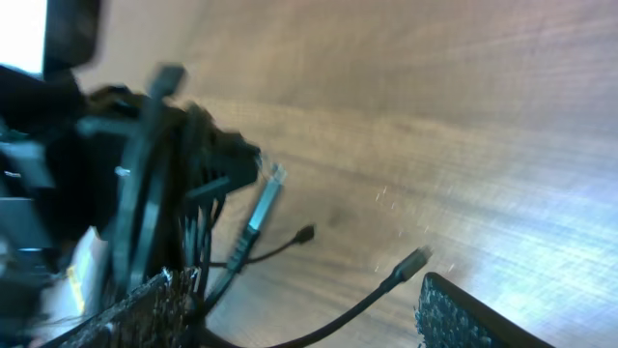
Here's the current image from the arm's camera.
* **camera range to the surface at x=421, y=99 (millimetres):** 342
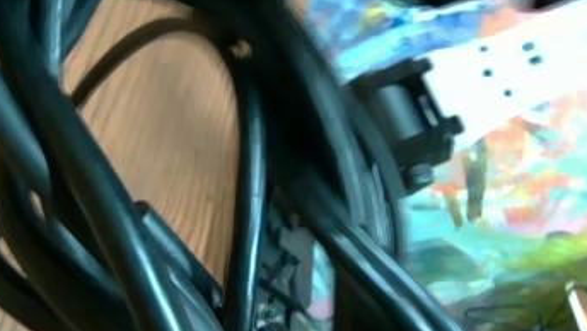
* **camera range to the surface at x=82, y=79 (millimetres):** 372
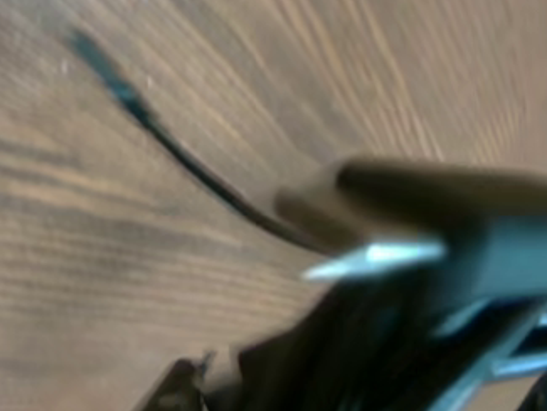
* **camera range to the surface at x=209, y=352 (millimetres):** 411
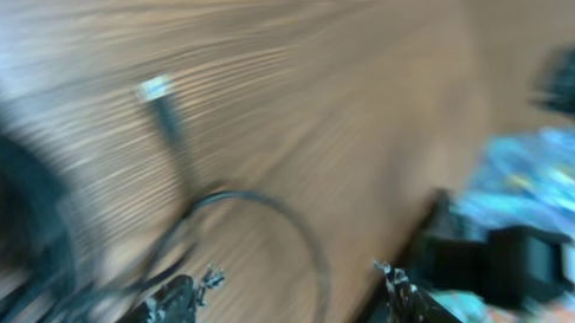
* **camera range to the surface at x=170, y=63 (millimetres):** 257
